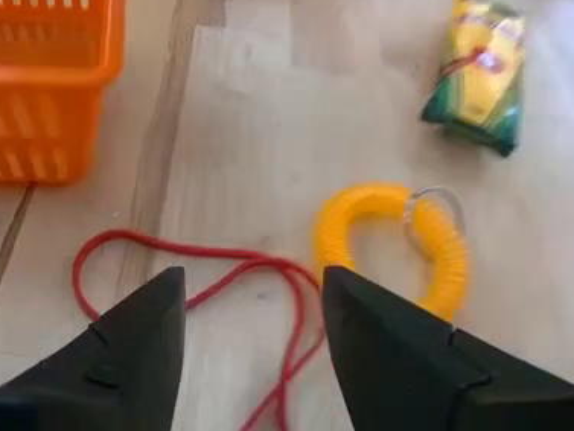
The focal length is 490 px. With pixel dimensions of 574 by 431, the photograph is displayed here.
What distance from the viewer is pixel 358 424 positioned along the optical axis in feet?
0.305

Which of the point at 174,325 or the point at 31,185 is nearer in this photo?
the point at 174,325

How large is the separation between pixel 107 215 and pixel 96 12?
0.318ft

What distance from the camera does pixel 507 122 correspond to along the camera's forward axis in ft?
0.644

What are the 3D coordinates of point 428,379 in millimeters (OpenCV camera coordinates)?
(18, 22, 70)

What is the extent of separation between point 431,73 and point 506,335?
12.3 centimetres

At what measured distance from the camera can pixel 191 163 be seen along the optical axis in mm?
174

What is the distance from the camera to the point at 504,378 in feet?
0.217

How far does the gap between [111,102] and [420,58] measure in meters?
0.145

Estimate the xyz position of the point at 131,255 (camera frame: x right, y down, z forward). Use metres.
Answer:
(-0.048, 0.012, 0.148)

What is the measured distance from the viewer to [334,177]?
0.609 feet

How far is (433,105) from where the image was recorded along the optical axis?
0.197 meters

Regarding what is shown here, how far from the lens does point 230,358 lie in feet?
0.457

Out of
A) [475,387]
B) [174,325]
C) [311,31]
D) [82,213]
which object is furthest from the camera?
[311,31]

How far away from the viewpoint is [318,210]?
0.175 metres

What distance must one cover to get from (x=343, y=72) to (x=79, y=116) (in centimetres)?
13.3

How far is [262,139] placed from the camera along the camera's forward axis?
18.8cm

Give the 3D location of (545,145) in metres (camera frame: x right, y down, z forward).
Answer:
(0.107, -0.030, 0.222)

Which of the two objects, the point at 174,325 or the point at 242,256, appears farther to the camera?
the point at 242,256

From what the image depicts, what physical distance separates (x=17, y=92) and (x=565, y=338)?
0.177 metres

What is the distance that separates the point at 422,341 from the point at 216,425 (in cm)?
7.5

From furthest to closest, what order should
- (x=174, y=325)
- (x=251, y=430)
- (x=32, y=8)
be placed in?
(x=32, y=8)
(x=251, y=430)
(x=174, y=325)

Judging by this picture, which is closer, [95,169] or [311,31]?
[95,169]
